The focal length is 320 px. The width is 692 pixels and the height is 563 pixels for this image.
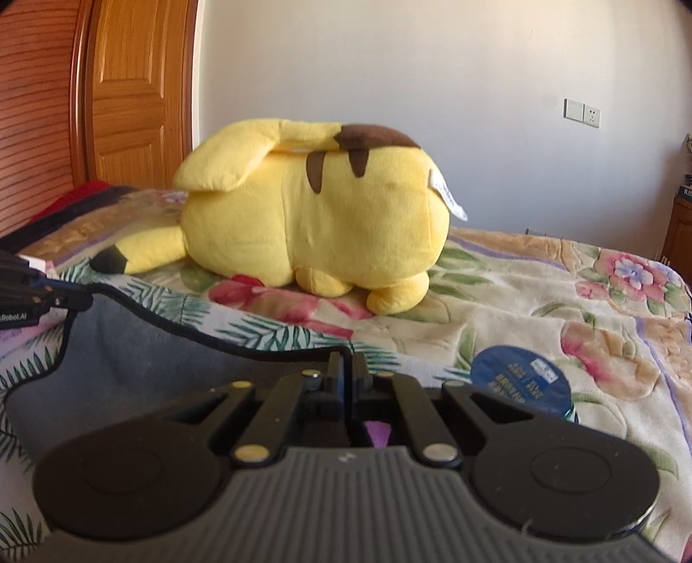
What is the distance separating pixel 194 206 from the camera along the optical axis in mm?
390

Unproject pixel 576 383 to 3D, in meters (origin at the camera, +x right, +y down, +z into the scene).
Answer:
(0.240, 0.105, 0.260)

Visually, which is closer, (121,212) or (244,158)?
(244,158)

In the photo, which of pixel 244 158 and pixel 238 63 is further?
pixel 238 63

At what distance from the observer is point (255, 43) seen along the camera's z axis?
1.210 m

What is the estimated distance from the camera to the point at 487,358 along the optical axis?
0.591 ft

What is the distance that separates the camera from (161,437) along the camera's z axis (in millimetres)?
55

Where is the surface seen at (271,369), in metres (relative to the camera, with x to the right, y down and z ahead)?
(-0.040, 0.045, 0.162)

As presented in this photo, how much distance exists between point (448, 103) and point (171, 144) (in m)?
1.375

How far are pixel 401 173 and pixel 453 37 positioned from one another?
1131 millimetres

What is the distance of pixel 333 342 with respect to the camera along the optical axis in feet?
0.944

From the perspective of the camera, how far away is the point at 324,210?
36.8 cm

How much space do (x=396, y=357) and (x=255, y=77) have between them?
1571mm

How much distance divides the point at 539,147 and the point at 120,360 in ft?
4.622

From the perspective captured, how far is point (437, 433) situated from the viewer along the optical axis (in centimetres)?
6.1

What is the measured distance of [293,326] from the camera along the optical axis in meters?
0.309

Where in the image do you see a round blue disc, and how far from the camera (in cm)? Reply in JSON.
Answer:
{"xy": [523, 381], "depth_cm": 16.3}

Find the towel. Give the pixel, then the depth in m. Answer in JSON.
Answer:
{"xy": [143, 359], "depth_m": 0.184}

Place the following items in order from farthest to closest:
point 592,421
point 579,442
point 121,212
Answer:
1. point 121,212
2. point 592,421
3. point 579,442
